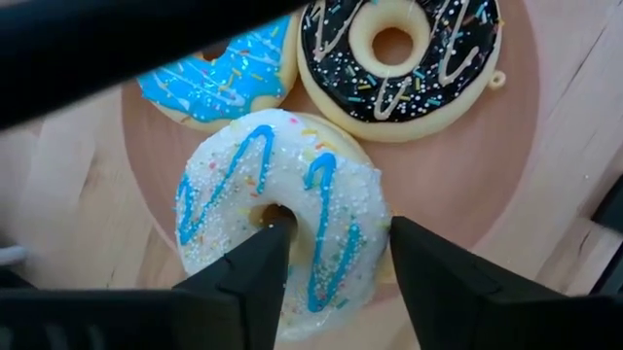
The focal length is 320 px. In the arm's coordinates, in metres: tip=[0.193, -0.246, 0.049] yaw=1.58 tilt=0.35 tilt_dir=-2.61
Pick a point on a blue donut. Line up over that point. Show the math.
Blue donut: pixel (219, 78)
Spot straight below the gripper: (343, 233)
Error right in the picture: about -0.055 m
Error up in the picture: about 0.063 m
Picture right, in the arm's axes = (cos(yaw), sin(yaw)) = (cos(1.58), sin(1.58)) = (-0.009, 1.000)
Picture up, in the arm's axes = (-sin(yaw), cos(yaw)) = (-1.000, -0.009)
Move = error right * picture right + error up * picture up = -0.055 * (-0.009, 1.000) + 0.063 * (-1.000, -0.009) = (-0.063, -0.056) m
Target = tip + move = (0.193, -0.246) + (-0.063, -0.056) = (0.130, -0.302) m
Length of the move = sqrt((-0.063)^2 + (-0.056)^2) = 0.084 m
Lined up before moving (within 0.02 m)? 0.084 >= 0.02, so no
